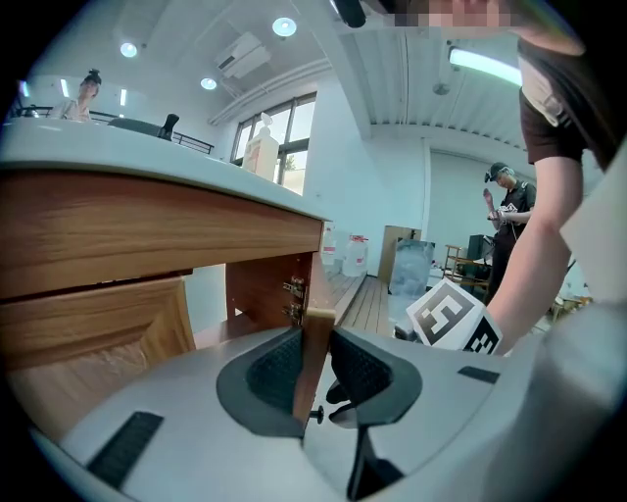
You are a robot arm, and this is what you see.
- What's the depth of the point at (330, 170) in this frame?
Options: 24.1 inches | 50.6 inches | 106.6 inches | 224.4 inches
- 106.6 inches
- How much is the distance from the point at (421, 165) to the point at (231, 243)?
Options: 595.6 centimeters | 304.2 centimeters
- 304.2 centimeters
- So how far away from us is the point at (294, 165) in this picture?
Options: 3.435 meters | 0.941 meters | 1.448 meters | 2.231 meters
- 3.435 meters
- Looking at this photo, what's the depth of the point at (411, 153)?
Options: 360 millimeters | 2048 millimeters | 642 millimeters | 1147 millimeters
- 2048 millimeters
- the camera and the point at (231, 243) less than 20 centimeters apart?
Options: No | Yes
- Yes
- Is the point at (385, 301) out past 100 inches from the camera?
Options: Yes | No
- No
